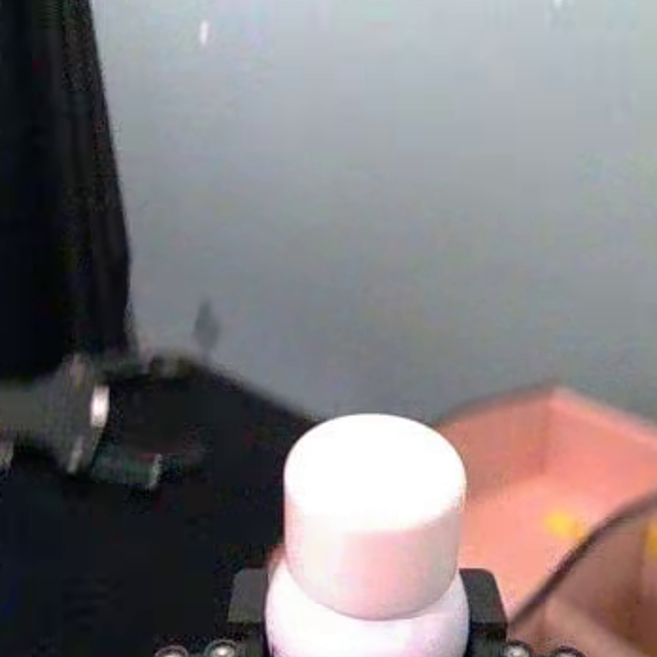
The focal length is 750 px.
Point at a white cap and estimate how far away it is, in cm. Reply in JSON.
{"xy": [374, 484], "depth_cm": 12.7}
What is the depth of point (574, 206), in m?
0.466
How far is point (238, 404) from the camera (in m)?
0.790
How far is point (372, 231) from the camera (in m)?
0.625
